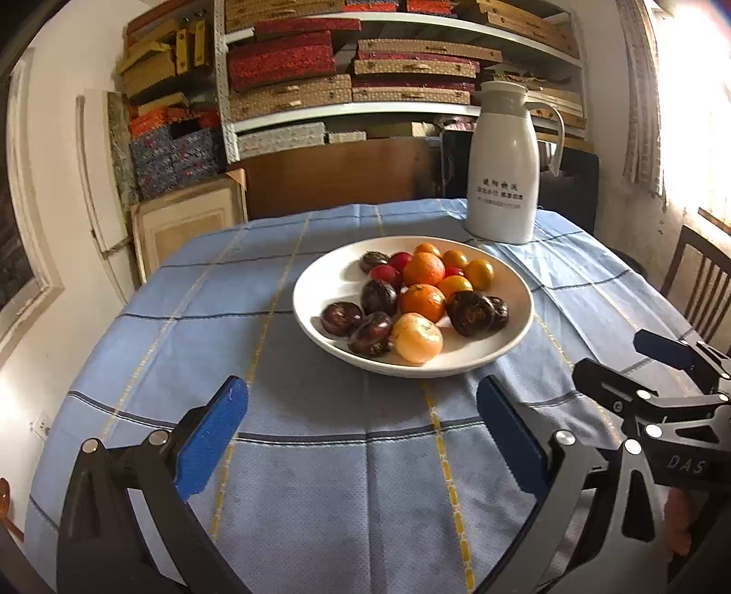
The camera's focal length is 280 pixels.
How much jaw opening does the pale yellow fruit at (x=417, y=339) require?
About 4.3cm
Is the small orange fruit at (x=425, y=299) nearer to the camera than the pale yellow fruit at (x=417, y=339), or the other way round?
The pale yellow fruit
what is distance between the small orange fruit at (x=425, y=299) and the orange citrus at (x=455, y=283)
About 5.0cm
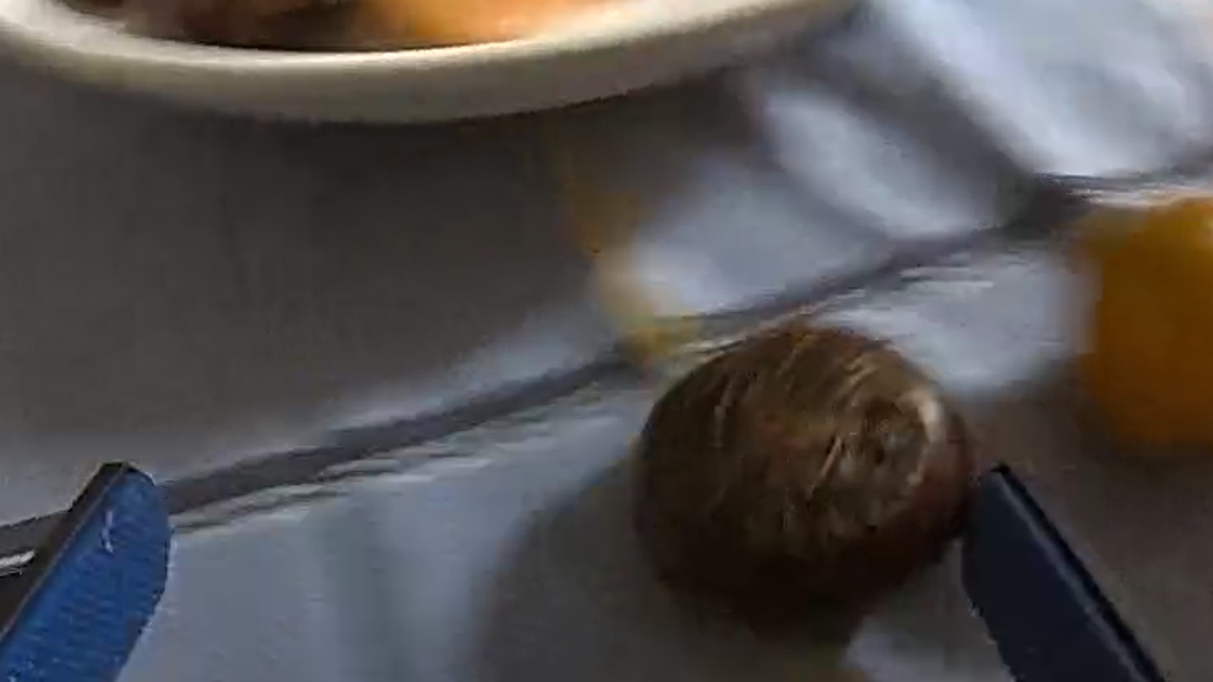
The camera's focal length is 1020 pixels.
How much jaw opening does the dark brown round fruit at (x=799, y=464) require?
About 4.1cm
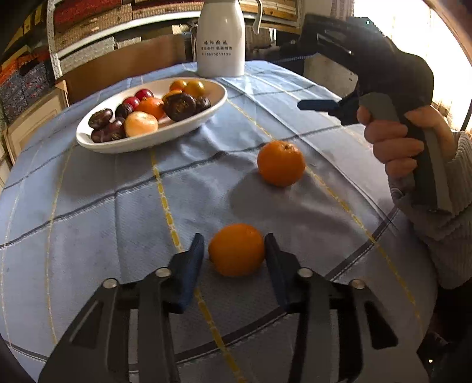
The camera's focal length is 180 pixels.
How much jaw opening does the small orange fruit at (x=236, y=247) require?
About 3.5cm
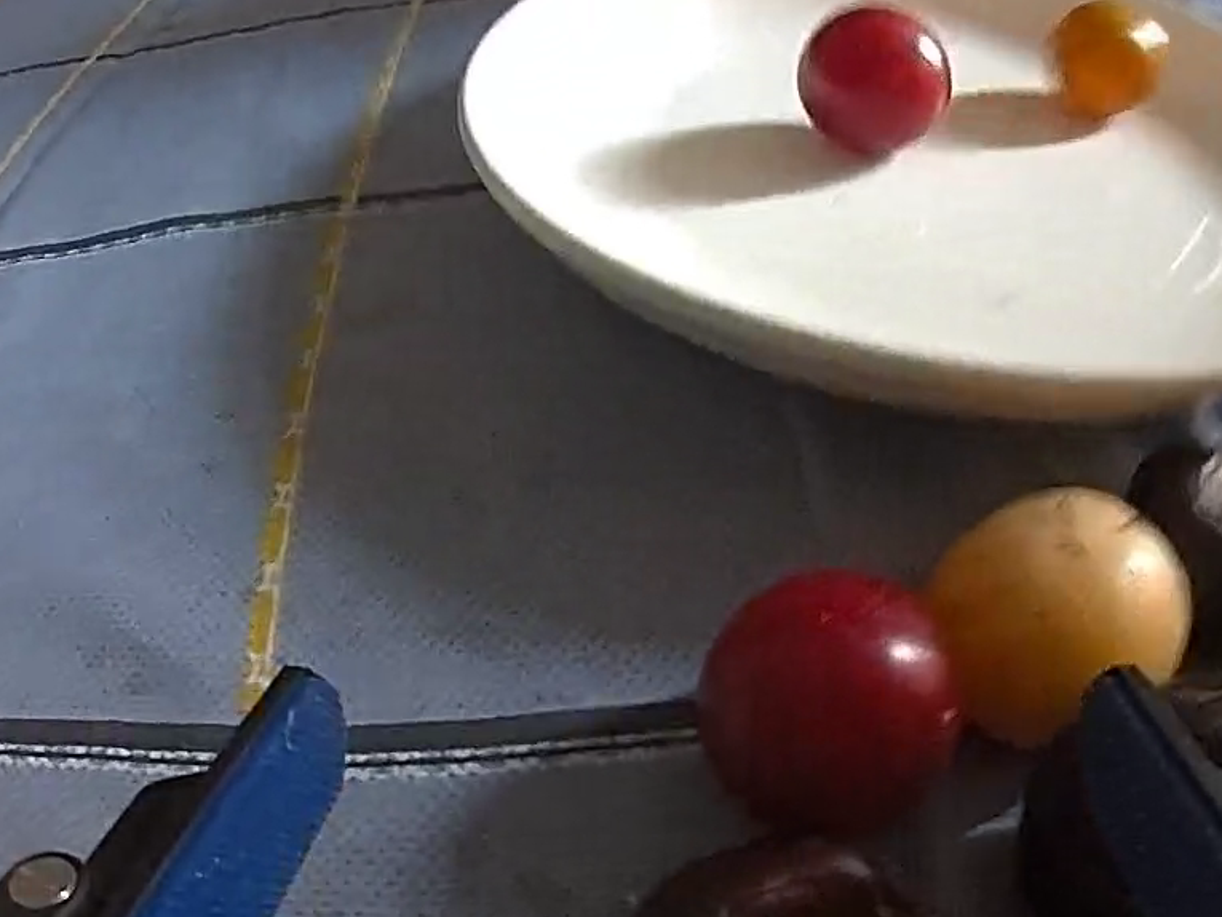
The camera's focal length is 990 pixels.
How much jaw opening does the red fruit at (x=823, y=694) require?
About 3.5cm
